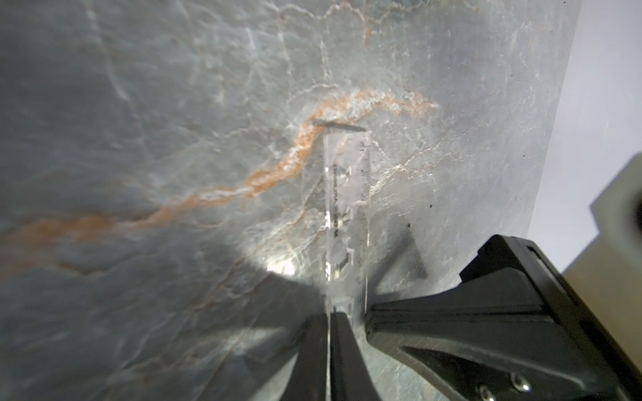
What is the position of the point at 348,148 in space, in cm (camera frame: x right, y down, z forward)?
(1.1, -1.9, 9.1)

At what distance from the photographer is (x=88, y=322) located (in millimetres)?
50

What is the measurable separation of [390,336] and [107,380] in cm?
9.3

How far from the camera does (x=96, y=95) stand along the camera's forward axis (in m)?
0.045

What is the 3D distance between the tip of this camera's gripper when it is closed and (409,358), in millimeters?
46

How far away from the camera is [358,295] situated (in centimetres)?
11.2

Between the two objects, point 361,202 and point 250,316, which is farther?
point 361,202

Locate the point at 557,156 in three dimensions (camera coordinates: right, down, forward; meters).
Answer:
(0.472, -0.077, 0.450)

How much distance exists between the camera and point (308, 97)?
0.075 m

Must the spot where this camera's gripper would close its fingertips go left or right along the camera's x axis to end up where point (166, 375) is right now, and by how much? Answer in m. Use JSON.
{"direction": "left", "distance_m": 0.043}

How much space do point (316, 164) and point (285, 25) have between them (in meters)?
0.041

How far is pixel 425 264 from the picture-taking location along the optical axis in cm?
16.0

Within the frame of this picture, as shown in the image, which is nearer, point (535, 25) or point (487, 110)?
point (487, 110)

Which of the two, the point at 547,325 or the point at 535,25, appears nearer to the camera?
the point at 547,325

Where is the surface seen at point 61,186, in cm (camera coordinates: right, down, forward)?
(-5.1, -0.2, 4.4)

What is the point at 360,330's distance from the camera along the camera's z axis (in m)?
0.118

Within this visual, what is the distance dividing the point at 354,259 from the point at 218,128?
3.04 inches

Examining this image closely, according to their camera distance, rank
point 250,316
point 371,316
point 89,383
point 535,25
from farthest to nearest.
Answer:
point 535,25 > point 371,316 > point 250,316 > point 89,383

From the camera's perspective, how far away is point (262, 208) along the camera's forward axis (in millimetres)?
72

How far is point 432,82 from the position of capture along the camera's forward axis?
124 mm

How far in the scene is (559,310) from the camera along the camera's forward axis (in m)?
0.095

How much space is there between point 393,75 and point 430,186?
71mm

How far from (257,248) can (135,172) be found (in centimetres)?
3.7

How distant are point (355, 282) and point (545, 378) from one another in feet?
0.245

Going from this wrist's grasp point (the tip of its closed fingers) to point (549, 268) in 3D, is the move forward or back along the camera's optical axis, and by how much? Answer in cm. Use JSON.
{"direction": "forward", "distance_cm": 2.1}

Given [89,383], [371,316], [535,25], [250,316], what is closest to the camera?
[89,383]

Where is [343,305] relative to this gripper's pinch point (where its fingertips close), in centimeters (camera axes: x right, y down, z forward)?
(1.0, -0.3, 1.1)
